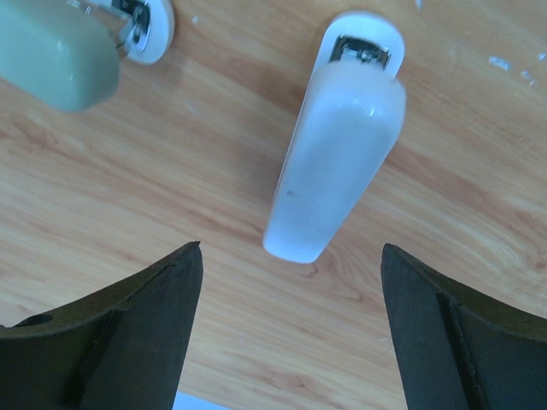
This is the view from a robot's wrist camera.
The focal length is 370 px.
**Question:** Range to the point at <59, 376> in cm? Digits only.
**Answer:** 5.9

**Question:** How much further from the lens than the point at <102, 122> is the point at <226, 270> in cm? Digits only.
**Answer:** 6.9

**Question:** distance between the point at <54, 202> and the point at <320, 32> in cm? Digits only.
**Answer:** 20.2

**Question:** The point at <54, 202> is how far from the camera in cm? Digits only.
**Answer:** 24.5

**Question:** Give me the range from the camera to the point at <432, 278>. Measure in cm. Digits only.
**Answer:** 10.2

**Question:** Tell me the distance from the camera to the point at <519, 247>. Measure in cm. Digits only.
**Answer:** 18.9

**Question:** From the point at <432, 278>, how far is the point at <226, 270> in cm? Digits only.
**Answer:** 17.8

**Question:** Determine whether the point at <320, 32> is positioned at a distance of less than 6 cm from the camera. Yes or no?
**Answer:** no

